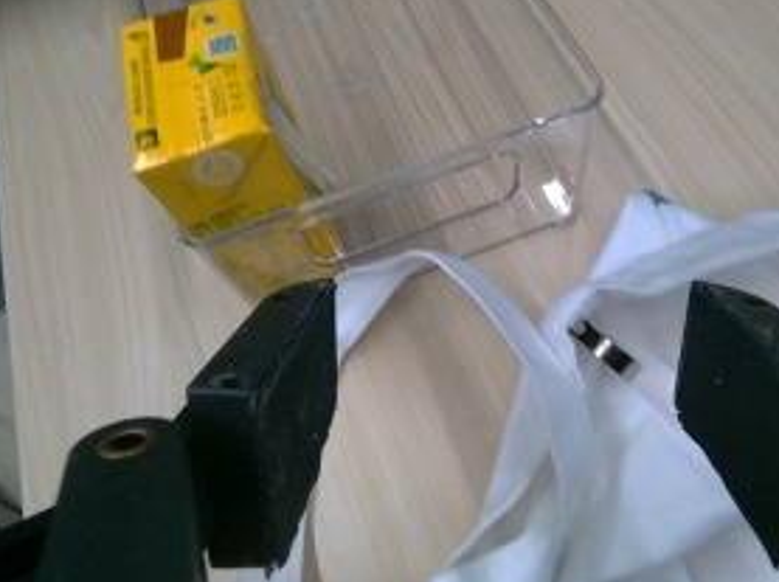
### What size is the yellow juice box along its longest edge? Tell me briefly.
Estimated 7.2 cm.

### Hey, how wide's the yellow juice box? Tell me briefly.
Around 3.7 cm, I'd say.

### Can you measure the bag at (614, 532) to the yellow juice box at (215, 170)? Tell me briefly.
I'd say 16.0 cm.

